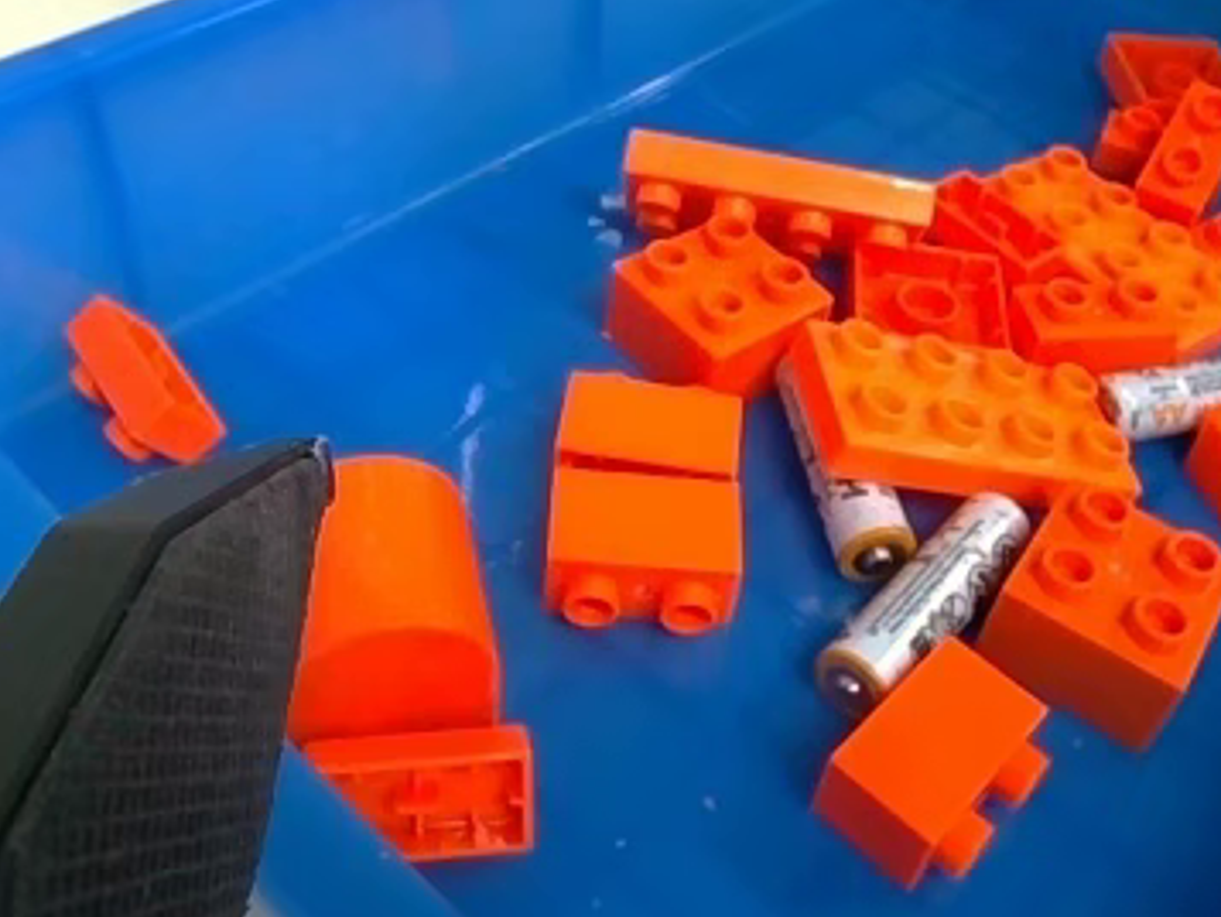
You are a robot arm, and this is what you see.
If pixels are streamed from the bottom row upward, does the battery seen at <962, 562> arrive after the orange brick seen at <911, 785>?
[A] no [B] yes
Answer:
B
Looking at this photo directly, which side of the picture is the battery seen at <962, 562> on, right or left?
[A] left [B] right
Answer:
B
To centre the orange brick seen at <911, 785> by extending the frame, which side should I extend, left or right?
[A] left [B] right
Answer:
B
